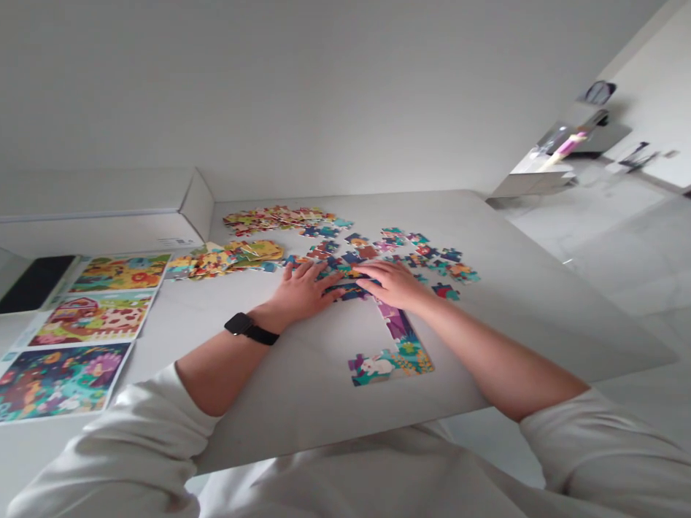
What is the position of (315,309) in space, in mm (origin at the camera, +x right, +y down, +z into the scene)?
(-52, 115, 388)

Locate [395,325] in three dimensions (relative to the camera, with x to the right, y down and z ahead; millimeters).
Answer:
(92, 164, 423)

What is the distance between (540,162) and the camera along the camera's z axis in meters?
2.023

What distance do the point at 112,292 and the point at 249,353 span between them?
35.3 cm

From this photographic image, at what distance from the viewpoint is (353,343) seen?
0.388m

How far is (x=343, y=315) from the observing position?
16.80 inches

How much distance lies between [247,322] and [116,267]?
15.04 inches

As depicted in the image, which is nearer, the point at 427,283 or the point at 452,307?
the point at 452,307

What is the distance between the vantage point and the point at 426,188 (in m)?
0.796

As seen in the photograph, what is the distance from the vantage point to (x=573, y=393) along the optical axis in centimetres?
29.3

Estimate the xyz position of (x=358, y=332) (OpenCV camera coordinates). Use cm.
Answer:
(2.2, 17.4, 40.5)

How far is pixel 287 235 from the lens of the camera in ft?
1.892

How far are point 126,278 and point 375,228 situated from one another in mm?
583

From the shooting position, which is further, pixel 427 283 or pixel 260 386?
pixel 427 283

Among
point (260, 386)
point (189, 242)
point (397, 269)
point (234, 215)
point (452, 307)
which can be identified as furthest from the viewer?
point (234, 215)

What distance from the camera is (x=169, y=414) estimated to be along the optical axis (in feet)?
0.745

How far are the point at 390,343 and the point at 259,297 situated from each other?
28.3cm

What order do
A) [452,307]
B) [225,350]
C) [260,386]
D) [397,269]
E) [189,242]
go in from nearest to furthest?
[225,350]
[260,386]
[452,307]
[397,269]
[189,242]

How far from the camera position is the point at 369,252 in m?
0.552

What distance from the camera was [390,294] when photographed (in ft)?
1.317

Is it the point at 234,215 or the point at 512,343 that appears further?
the point at 234,215

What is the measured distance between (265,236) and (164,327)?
0.321 m

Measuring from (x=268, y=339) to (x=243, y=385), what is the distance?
0.274ft
